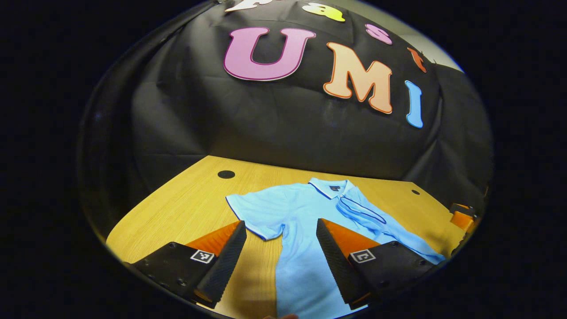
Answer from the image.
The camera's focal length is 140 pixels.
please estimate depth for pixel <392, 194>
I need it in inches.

The camera is 15.9 in from pixel <392, 194>.

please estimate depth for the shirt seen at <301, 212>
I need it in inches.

The camera is 11.5 in from the shirt seen at <301, 212>.

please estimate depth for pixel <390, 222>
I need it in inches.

The camera is 9.6 in from pixel <390, 222>.

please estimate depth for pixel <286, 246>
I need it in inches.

The camera is 7.6 in from pixel <286, 246>.

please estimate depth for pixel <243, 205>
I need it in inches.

The camera is 11.0 in from pixel <243, 205>.

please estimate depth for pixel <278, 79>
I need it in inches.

The camera is 15.7 in from pixel <278, 79>.

